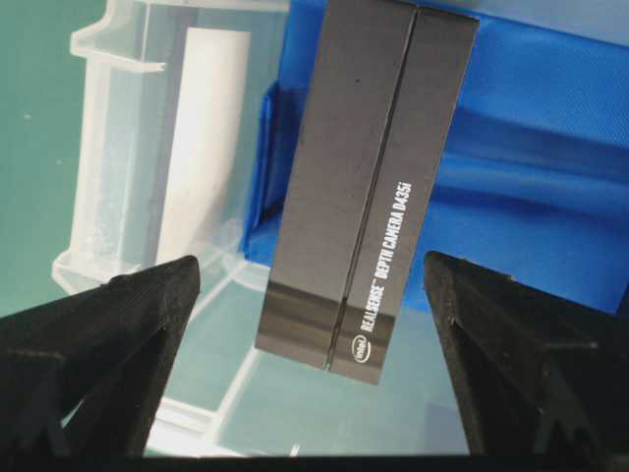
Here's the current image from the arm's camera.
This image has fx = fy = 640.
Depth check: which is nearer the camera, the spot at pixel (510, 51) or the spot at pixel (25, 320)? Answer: spot at pixel (25, 320)
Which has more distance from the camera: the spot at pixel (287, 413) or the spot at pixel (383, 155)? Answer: spot at pixel (287, 413)
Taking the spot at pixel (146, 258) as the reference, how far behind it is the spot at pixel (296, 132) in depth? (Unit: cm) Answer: 8.6
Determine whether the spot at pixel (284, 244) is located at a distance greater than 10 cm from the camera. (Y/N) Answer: Y.
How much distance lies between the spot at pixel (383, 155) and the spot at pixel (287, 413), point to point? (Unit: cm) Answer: 11.8
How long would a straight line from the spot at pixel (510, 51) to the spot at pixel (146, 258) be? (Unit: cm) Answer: 18.7
